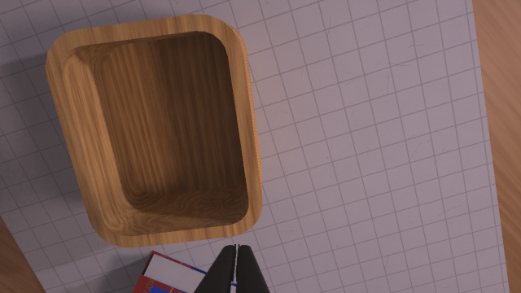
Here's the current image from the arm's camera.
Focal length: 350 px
what depth is the bin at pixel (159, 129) at
[1] 0.219 m [2] 0.117 m
Answer: [1]
How far is the spot at pixel (206, 124) from where the fingertips are?
[1] 0.136 m [2] 0.090 m [3] 0.205 m [4] 0.310 m
Answer: [2]
The bin sideways from the fingers: how far?
[1] 0.052 m left [2] 0.052 m right
Answer: [1]
Is the spot at pixel (16, 102) leftward or rightward of the gripper?
[1] left [2] right
Answer: [1]
the move, not forward, that aims the claw at the spot at pixel (6, 103)?
[1] 0.146 m right, 0.053 m up [2] 0.146 m left, 0.053 m down [3] 0.146 m left, 0.053 m up [4] 0.146 m right, 0.053 m down
Answer: [3]
